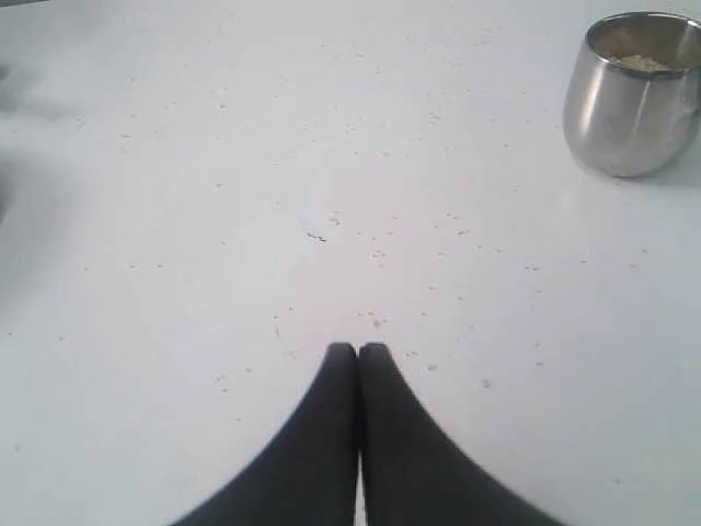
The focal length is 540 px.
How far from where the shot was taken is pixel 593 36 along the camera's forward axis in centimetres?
30.6

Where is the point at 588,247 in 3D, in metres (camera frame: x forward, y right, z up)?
(0.291, 0.129, -0.004)

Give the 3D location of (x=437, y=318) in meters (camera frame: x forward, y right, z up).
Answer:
(0.268, 0.044, -0.039)

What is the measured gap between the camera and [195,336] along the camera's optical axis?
10.84 inches

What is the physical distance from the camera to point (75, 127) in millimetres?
441

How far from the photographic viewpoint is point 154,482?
0.223 m

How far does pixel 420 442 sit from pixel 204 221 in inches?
11.18

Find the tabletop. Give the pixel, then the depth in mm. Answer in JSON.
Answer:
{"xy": [378, 258], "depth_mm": 301}

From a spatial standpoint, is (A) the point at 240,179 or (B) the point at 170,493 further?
(A) the point at 240,179

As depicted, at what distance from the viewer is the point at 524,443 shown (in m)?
0.219

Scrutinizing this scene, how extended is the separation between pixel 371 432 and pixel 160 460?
0.181m

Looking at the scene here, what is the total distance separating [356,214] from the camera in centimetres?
32.9

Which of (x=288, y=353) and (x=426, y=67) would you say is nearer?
(x=288, y=353)

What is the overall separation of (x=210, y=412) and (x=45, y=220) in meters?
0.200

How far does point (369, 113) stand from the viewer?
1.336 feet

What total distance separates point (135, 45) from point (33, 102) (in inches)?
4.53

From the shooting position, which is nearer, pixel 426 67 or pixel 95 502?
pixel 95 502

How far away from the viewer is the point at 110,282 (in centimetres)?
31.0

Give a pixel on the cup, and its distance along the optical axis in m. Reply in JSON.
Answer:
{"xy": [635, 94], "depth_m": 0.281}
